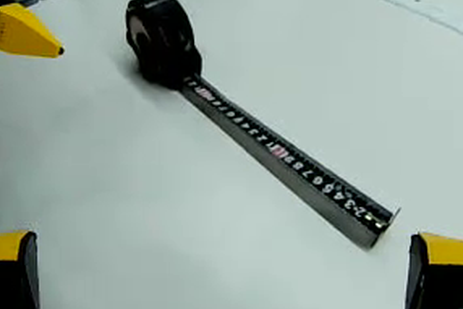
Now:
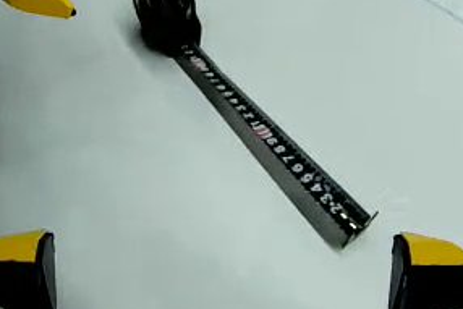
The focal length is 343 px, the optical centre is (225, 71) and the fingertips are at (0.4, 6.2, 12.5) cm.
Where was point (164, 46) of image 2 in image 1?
[166, 79]
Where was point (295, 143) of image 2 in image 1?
[312, 158]
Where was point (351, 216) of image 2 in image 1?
[376, 216]
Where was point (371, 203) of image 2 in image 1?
[391, 202]
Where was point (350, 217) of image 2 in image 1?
[375, 218]
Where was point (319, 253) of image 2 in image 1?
[346, 254]
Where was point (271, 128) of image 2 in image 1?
[286, 147]
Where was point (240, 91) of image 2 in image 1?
[250, 116]
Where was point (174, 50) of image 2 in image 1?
[176, 83]
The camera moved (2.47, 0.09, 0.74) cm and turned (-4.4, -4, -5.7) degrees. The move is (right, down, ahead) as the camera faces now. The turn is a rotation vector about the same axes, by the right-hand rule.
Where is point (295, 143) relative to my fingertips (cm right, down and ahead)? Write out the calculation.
Same point in image 1: (312, 158)
Lens distortion: small
Without the rotation = (312, 158) rotated by (4.4, 4, 5.7) degrees = (328, 141)
Shift in x = 328 - 295 = 33 px
Pixels from centre = 328 - 225 = 103 px
Depth = (focal length * move right - pixels from centre * move ahead) / shift = (343 * 2.47 - 103 * 0.74) / 33 = (847.21 - 76.22) / 33 = 770.99 / 33 = 23.4 cm
Right of the camera ≈ 4.9 cm
Down from the camera ≈ 5.1 cm
From the fingertips = (right, down, depth) - fingertips = (4.9, 5.1, 23.4) - (0.4, 6.2, 12.5) = (4.5, -1.1, 10.9) cm
Between the fingers? no
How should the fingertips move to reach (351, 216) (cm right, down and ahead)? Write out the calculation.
Same point in image 1: (376, 216)
Lens distortion: too large to triangulate
Estimated depth ≈ 18.8 cm
Right of the camera ≈ 7.8 cm
Down from the camera ≈ 9.0 cm
From the fingertips = (right, down, depth) - fingertips = (7.8, 9.0, 18.8) - (0.4, 6.2, 12.5) = (7.4, 2.8, 6.3) cm
Between the fingers? no
